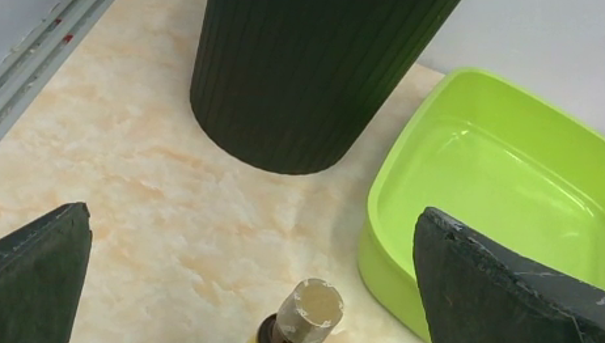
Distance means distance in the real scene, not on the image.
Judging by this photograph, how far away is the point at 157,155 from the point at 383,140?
0.264 metres

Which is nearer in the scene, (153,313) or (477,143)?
(153,313)

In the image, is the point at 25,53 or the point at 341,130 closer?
the point at 341,130

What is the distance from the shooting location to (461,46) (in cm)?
77.7

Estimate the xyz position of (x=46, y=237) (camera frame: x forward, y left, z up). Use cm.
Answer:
(11.5, 5.4, -1.4)

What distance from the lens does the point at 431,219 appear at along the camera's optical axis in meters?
0.138

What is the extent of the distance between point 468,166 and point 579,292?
1.963 ft

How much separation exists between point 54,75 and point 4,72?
0.275 feet

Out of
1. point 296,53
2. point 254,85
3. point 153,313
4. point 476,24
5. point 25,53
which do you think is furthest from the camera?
point 476,24

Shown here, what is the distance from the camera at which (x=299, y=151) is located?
538 millimetres

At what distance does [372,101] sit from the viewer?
51.5cm

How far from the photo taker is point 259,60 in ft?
1.539

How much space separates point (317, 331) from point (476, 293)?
19.1cm

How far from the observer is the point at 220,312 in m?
0.442

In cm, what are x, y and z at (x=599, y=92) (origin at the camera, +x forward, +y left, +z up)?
(79.8, -39.7, 10.8)

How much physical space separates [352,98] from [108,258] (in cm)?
24.3

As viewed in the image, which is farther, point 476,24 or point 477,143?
point 476,24

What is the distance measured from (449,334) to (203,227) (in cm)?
38.1

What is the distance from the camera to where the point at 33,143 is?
18.78 inches

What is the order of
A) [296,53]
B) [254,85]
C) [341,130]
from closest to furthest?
[296,53], [254,85], [341,130]

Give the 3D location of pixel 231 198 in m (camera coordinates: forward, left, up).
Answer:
(0.520, 0.067, -0.024)

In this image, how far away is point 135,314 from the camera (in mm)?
413

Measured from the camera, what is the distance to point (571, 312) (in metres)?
0.084
